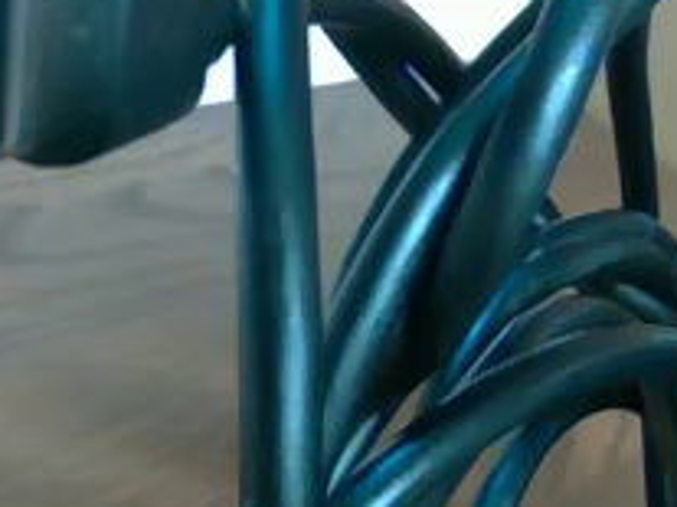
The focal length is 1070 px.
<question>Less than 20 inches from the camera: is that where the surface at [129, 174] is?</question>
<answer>no</answer>
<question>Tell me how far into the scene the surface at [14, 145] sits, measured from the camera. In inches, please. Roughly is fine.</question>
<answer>3</answer>
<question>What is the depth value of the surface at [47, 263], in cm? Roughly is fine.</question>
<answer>53</answer>
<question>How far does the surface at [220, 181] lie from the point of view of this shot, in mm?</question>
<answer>645</answer>
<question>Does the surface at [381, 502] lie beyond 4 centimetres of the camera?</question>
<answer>yes</answer>
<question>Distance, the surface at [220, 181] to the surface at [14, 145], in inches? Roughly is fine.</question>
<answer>23</answer>
